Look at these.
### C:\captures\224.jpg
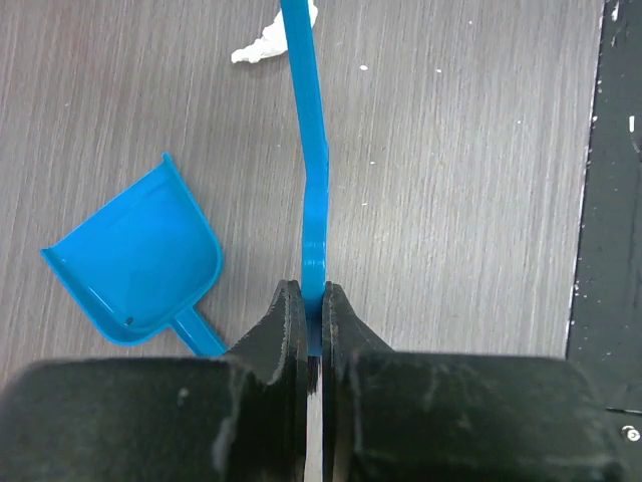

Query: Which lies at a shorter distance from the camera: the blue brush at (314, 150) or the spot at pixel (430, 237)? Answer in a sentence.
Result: The blue brush at (314, 150) is in front.
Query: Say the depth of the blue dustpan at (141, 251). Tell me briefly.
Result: Approximately 320 millimetres.
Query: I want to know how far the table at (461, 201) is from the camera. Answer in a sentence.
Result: The table at (461, 201) sits about 318 millimetres away.
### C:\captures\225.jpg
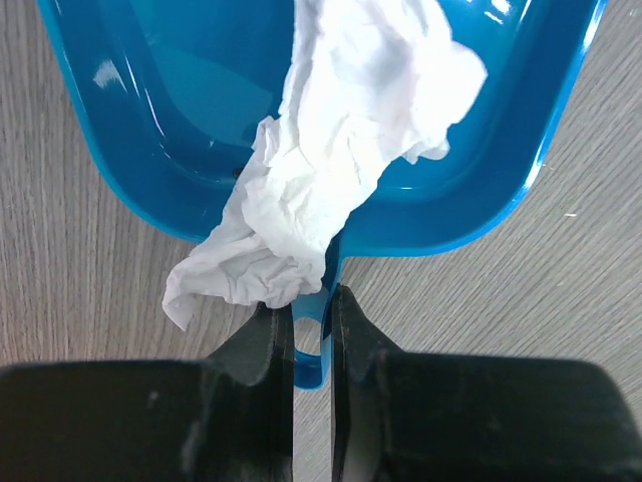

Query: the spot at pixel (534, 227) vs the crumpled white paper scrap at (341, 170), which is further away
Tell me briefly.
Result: The spot at pixel (534, 227), I'd say.
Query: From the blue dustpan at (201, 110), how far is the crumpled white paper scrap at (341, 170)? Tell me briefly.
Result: Approximately 51 millimetres.
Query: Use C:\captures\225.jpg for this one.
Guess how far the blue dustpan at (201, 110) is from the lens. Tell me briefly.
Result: 118 millimetres from the camera.
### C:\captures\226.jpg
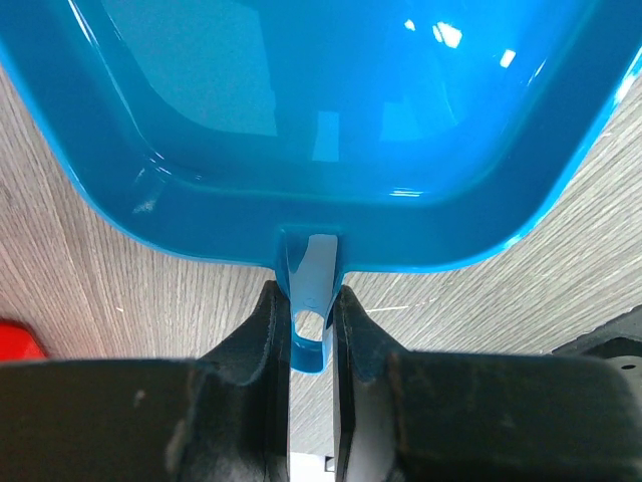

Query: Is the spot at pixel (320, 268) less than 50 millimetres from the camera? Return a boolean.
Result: false
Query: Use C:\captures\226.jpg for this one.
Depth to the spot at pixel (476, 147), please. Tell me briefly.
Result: Maybe 111 millimetres.
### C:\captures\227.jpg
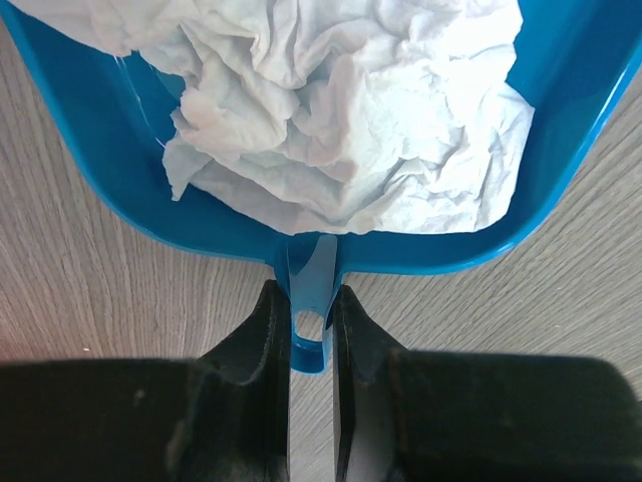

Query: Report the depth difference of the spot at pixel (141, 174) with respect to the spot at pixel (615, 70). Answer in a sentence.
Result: The spot at pixel (141, 174) is farther by 38 millimetres.
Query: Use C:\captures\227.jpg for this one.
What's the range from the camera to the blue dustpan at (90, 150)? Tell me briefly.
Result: Approximately 97 millimetres.
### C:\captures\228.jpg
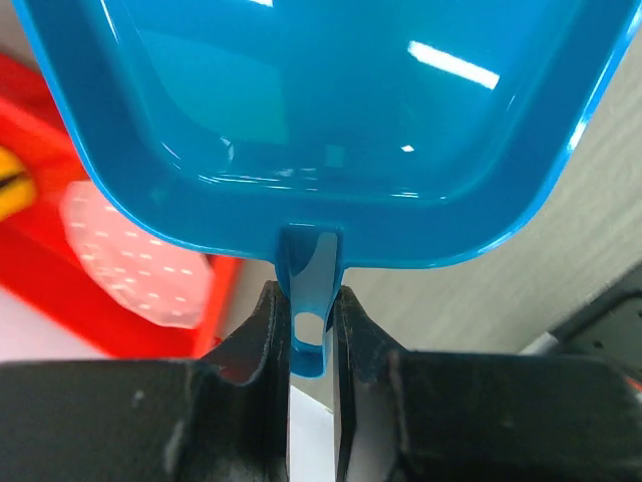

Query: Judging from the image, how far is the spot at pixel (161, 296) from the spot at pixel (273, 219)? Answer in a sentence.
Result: They're about 421 millimetres apart.
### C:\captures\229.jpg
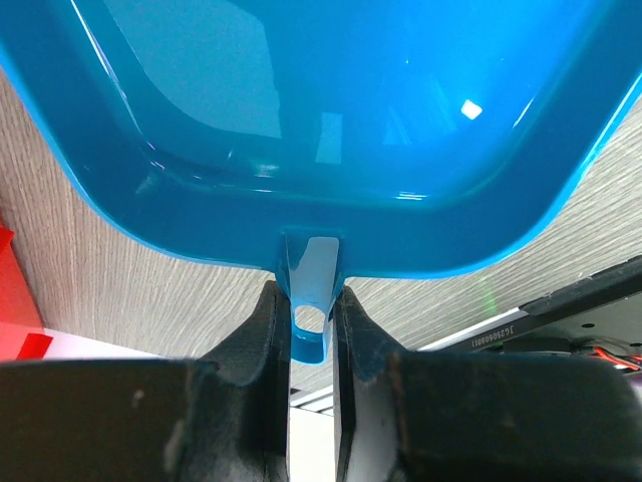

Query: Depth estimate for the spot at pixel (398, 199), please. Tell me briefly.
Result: 119 millimetres, roughly.
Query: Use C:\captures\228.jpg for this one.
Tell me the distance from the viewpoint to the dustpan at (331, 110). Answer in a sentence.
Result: I'd estimate 114 millimetres.
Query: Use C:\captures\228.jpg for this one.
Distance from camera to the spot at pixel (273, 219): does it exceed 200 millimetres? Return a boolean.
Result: false
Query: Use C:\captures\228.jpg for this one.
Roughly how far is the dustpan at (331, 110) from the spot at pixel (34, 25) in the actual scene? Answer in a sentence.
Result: It comes to 70 millimetres.
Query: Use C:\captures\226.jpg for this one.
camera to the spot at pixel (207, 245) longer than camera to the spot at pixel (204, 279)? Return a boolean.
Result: false
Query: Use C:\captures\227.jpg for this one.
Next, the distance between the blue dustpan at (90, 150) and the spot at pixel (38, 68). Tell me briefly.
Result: Roughly 21 millimetres in a straight line.
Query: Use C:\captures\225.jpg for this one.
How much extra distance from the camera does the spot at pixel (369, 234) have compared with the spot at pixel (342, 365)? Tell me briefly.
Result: Something like 38 millimetres.
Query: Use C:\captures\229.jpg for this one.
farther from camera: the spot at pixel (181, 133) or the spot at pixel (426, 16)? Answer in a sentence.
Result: The farther one is the spot at pixel (181, 133).
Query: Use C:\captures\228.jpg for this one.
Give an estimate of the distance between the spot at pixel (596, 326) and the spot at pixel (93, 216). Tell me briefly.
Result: About 505 millimetres apart.
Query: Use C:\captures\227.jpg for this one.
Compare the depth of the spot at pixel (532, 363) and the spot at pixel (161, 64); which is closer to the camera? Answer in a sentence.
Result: I'd say the spot at pixel (532, 363).
